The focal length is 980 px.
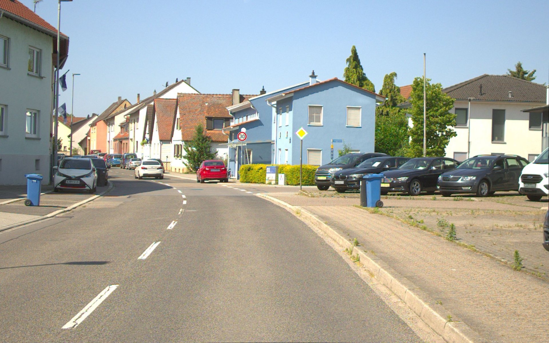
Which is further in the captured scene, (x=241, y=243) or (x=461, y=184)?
(x=461, y=184)

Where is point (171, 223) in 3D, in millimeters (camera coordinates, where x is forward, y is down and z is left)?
(22360, 1247, 2314)

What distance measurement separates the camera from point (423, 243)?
51.8 ft

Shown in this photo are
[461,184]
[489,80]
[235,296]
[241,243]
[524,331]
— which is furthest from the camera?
[489,80]

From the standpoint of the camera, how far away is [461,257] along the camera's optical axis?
13.6 meters

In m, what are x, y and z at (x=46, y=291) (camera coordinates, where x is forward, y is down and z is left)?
(11.03, 1.38, 2.54)

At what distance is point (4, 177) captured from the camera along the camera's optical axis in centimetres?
4050

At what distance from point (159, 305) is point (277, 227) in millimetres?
10750

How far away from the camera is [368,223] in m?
20.1

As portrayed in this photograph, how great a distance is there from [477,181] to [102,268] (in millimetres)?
22962

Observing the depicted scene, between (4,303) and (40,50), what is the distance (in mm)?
37027

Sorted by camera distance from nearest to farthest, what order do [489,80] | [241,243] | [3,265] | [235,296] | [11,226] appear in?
[235,296]
[3,265]
[241,243]
[11,226]
[489,80]

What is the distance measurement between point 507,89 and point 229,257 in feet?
177

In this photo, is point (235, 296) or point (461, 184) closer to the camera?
point (235, 296)

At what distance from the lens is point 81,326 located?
28.8 ft

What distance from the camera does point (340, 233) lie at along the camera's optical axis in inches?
735

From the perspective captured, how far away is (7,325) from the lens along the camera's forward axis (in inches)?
350

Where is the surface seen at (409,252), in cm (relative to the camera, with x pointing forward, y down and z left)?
(1425, 123, -199)

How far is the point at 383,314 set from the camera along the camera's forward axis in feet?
31.0

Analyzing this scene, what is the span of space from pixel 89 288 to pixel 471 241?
6931 mm

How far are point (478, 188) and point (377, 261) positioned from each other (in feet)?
70.7

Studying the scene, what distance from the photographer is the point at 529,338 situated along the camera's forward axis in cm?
764

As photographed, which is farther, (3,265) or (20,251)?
(20,251)
